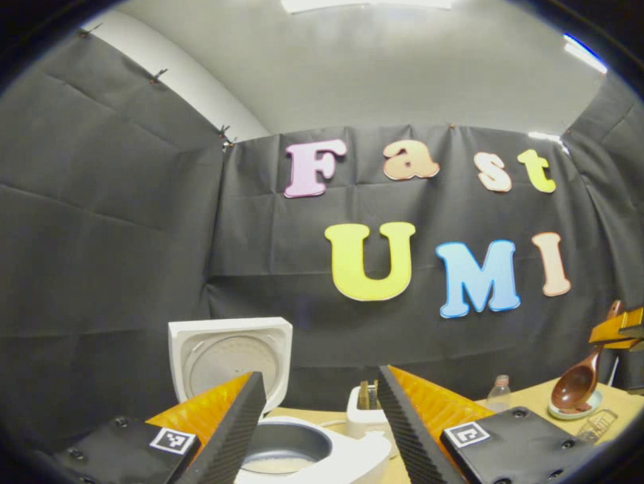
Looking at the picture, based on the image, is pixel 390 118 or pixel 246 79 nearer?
pixel 246 79

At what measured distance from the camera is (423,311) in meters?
0.892

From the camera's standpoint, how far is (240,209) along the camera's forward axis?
1.210 meters

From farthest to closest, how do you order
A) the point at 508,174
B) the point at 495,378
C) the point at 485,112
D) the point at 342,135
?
the point at 485,112 > the point at 342,135 > the point at 508,174 > the point at 495,378

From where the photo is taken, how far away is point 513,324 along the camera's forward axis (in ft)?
2.437

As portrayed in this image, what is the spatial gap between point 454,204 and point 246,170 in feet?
3.491

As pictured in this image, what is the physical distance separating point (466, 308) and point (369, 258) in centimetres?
45.8

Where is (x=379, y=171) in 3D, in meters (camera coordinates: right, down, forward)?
(0.268, -0.374, 1.130)

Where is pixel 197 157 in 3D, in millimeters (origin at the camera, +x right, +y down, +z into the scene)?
(-609, -486, 1089)

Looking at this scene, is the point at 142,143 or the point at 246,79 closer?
the point at 142,143

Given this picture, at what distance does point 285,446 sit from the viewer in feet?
1.354

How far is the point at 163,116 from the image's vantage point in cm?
85.0

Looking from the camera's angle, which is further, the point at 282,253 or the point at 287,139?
the point at 287,139

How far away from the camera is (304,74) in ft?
6.573

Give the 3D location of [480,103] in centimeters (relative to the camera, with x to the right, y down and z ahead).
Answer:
(167.5, -170.3, 191.7)

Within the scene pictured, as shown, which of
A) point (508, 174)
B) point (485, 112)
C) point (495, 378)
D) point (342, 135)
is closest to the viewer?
point (495, 378)

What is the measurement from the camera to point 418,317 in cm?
88.8

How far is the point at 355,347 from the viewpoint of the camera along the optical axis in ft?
2.942

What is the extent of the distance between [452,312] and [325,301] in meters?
0.513

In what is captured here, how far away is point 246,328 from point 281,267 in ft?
2.063

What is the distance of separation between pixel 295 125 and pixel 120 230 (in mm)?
2690

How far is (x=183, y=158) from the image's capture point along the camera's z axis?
993 millimetres

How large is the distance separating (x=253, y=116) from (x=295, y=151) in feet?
6.235
